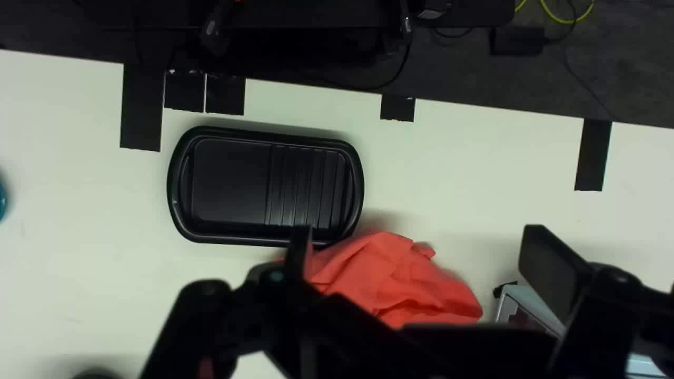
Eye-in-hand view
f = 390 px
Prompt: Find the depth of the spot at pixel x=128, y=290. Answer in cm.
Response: 54 centimeters

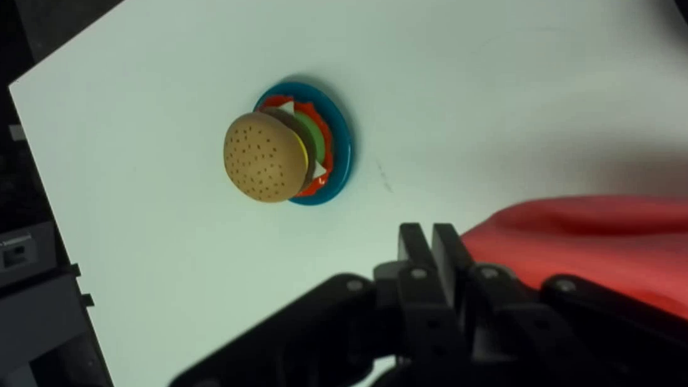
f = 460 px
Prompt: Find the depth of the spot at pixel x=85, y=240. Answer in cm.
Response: 59 centimeters

